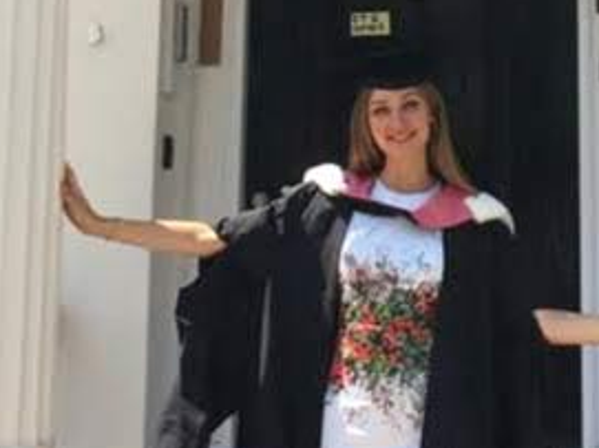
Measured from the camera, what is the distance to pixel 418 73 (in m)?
3.14

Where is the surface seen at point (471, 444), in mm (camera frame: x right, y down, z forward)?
(373, 479, 3061)

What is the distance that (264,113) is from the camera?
501cm

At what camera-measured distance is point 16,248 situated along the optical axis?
3.08 meters

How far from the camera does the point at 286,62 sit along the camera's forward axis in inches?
198

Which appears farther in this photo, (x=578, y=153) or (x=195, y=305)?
(x=578, y=153)

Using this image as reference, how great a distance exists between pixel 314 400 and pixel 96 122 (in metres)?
1.81

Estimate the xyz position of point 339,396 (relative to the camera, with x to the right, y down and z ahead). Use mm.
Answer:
(87, 374, 3084)

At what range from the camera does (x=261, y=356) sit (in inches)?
127

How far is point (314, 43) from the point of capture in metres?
5.06

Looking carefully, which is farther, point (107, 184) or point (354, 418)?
point (107, 184)

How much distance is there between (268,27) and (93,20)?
66 centimetres

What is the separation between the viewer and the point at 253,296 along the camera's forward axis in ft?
10.9

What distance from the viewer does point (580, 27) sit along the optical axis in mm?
4894

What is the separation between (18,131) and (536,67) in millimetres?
2366

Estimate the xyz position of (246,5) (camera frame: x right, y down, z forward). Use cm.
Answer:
(-18, -76, 498)

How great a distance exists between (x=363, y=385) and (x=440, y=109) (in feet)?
2.11

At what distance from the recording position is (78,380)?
15.0 ft

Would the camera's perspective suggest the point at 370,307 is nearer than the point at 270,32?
Yes

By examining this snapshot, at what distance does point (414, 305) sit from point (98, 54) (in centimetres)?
198

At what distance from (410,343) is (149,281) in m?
1.69
